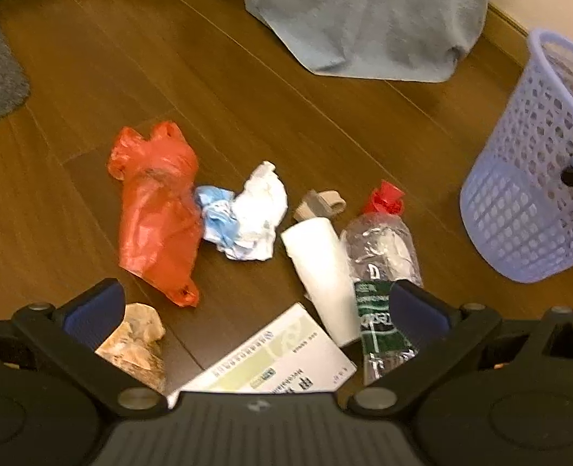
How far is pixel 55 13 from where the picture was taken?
0.401m

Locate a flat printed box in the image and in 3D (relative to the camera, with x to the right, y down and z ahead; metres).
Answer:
(274,361), at (-0.008, 0.090, 0.277)

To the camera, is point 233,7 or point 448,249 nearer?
point 448,249

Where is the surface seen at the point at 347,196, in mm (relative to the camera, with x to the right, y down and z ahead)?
(58, -34, 383)

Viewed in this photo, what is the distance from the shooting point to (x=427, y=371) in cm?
7.3

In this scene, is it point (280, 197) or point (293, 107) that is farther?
point (293, 107)

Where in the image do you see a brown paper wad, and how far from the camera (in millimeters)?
(136, 347), 236 millimeters

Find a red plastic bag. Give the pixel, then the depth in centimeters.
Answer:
(156, 214), 25.8 centimeters

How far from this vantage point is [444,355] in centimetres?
7.8

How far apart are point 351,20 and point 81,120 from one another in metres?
0.325

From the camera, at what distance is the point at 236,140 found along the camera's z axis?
37.9 centimetres

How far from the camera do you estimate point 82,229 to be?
0.296 metres

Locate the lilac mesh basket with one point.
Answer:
(534, 187)

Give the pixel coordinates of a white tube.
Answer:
(322, 268)

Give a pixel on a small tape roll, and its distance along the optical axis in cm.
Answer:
(316,206), 34.5 cm

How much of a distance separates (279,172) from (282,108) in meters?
0.087

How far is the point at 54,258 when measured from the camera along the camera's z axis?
0.277 metres

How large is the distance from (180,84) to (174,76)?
0.045ft

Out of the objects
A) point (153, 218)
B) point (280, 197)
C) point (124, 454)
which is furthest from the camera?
point (280, 197)

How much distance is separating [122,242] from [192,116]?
178 mm

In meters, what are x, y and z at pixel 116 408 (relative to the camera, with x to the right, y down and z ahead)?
(-0.028, 0.030, 0.060)

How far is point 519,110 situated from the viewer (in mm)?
291

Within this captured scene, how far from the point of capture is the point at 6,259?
0.264 meters
